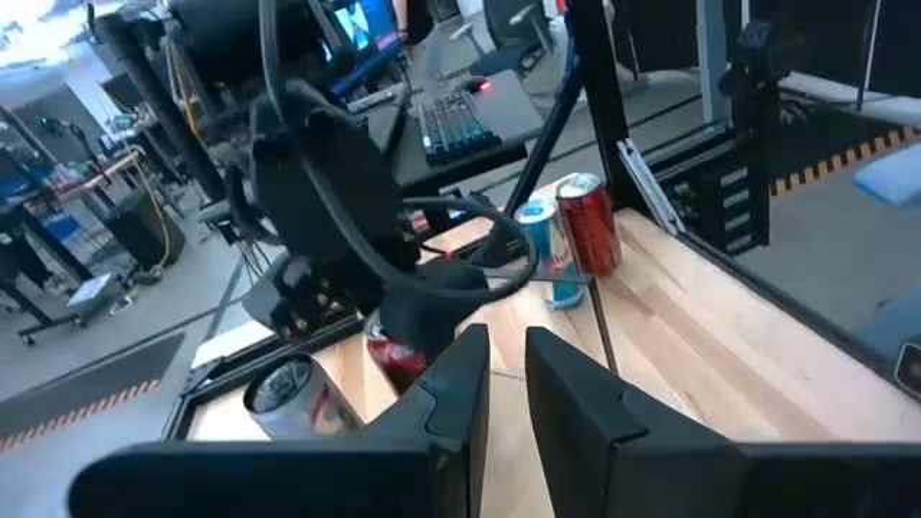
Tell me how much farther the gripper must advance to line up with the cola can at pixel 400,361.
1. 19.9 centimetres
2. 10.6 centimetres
1. 19.9 centimetres
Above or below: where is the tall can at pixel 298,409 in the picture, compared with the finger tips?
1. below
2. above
1. below
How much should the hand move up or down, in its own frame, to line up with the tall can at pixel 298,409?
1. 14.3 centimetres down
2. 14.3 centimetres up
1. 14.3 centimetres down
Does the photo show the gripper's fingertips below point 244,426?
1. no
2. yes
1. no
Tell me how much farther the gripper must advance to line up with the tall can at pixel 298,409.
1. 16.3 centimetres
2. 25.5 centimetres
1. 16.3 centimetres
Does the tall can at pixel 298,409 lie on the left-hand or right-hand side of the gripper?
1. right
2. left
2. left
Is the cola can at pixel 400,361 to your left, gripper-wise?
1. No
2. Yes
2. Yes
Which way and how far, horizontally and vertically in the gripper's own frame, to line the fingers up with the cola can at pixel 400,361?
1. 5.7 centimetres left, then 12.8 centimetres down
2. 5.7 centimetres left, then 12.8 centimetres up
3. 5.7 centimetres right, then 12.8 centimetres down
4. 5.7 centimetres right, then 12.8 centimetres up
1. 5.7 centimetres left, then 12.8 centimetres down
